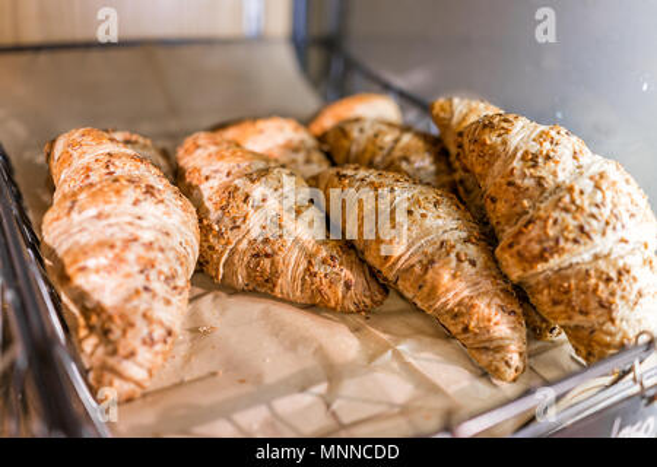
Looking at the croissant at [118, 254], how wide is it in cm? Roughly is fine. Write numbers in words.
seven centimetres
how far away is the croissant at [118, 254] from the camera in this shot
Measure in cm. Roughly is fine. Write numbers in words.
thirty-nine centimetres
